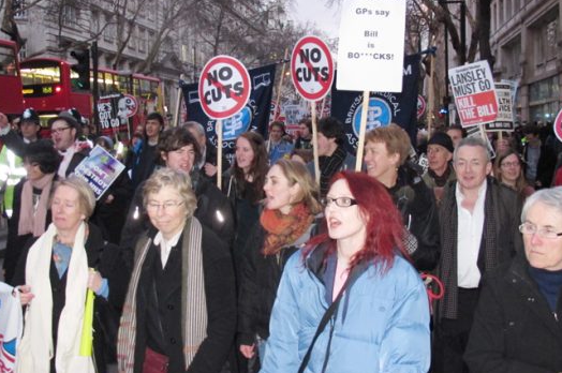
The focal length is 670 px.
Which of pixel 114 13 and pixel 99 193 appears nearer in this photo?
pixel 99 193

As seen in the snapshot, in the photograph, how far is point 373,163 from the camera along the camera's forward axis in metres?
4.17

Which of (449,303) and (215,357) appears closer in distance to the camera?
(215,357)

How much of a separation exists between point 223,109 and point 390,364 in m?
5.14

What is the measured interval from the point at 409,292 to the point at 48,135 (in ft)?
64.8

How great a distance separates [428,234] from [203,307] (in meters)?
1.48

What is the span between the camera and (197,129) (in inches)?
239

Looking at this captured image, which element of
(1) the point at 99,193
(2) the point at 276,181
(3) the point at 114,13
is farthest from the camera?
(3) the point at 114,13

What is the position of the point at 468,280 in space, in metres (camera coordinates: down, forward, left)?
(0.55, 3.92, -1.09)

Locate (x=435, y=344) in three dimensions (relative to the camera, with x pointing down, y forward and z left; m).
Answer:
(0.97, 4.09, -0.94)

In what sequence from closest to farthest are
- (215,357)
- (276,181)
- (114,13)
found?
(215,357)
(276,181)
(114,13)

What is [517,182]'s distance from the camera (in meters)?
6.55

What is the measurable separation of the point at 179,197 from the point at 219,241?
294 millimetres

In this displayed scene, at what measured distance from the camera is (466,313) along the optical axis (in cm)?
392

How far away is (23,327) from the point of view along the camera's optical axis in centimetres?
341

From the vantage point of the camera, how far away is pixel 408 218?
153 inches

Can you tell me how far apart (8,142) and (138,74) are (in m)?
26.1

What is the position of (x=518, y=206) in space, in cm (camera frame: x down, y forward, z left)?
(12, 400, -141)

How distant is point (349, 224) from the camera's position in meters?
2.50

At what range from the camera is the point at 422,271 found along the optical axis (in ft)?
13.0

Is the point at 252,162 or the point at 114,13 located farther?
the point at 114,13

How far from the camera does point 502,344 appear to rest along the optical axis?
2.70 meters

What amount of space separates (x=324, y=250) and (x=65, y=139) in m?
4.18
